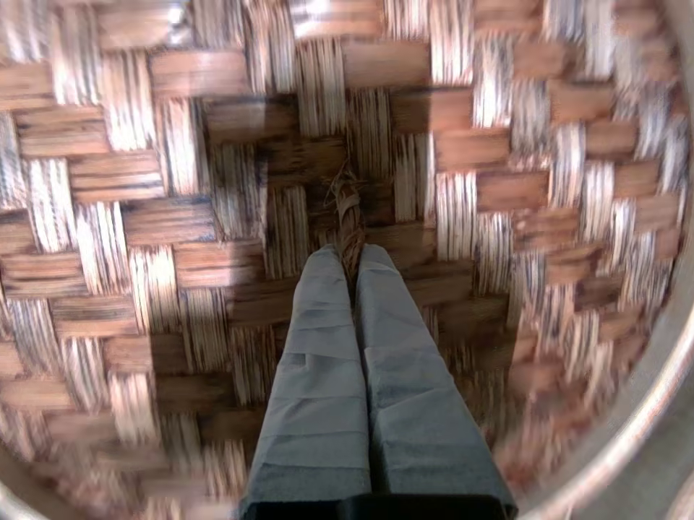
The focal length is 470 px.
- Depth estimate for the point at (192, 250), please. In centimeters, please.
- Maybe 15.1 cm.
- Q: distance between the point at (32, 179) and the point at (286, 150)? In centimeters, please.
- They're about 8.0 cm apart.
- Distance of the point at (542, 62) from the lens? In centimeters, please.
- 15.7 cm.
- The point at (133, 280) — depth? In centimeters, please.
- 15.0 cm or so.
